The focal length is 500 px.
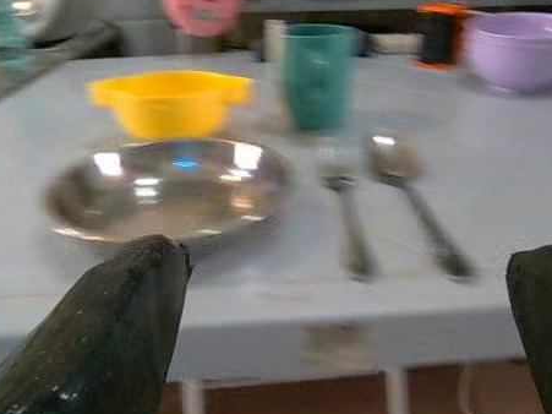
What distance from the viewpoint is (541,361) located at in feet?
0.28

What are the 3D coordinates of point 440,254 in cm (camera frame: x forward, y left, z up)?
(29.2, -9.8, -2.8)

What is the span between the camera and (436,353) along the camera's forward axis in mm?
254

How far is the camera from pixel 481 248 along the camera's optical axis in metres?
0.30

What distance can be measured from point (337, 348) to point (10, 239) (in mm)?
222

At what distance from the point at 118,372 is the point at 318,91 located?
40.6 centimetres

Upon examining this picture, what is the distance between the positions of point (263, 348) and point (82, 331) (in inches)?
7.55

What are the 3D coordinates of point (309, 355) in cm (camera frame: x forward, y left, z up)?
(25.1, -1.7, -7.6)

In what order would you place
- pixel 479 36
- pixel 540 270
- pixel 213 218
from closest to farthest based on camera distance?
1. pixel 540 270
2. pixel 213 218
3. pixel 479 36

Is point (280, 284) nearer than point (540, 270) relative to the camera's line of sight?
No

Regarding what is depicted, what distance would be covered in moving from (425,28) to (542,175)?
1.342ft

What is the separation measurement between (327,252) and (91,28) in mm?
988

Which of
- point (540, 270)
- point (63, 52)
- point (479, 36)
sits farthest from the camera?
point (63, 52)

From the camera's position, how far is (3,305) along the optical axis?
266 mm

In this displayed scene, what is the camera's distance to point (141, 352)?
0.07 m

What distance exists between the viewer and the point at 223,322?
244 millimetres

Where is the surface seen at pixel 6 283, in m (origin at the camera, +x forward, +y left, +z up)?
(0.285, 0.151, -0.043)

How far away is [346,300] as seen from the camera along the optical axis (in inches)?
10.06

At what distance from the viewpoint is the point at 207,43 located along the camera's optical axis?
88.9cm

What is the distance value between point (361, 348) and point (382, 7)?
0.75m

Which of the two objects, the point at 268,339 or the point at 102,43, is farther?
the point at 102,43

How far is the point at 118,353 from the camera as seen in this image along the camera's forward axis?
2.66 inches

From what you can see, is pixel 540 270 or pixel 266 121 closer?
pixel 540 270
